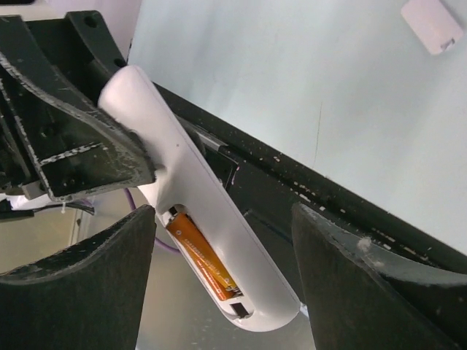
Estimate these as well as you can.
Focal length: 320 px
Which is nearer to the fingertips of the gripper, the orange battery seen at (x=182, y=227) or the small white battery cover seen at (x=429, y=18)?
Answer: orange battery
